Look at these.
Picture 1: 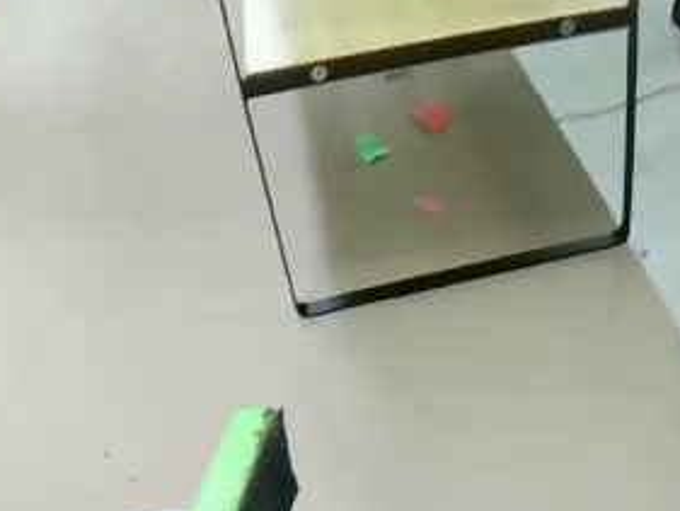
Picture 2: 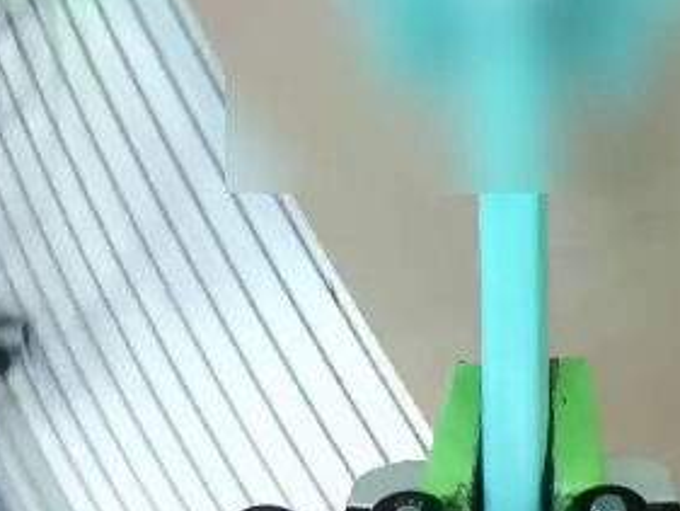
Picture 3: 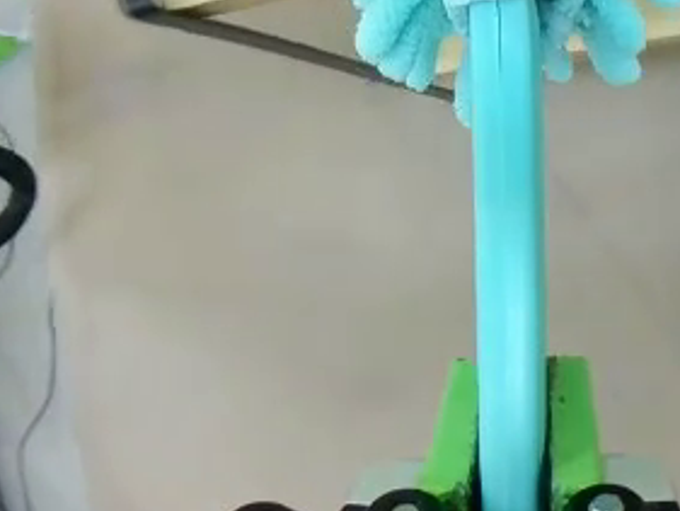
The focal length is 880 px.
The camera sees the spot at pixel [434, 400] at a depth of fifty-nine centimetres.
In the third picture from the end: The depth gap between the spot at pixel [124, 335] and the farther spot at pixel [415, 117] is thirteen centimetres.
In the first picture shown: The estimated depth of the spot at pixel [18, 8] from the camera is one hundred centimetres.
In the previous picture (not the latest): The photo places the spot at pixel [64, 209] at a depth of seventy centimetres.
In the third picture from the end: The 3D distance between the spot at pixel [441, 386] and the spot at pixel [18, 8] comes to seventy-nine centimetres.
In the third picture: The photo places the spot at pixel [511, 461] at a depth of twelve centimetres.
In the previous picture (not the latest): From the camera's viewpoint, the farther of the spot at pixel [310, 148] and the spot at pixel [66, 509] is the spot at pixel [66, 509].
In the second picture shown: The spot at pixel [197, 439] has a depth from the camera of sixty-seven centimetres.
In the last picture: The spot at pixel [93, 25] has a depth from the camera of sixty-nine centimetres.
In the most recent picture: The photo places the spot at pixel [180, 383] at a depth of sixty-eight centimetres.
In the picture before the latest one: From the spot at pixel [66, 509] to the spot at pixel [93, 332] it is seventeen centimetres.
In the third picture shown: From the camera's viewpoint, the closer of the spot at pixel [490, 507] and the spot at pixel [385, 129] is the spot at pixel [490, 507].
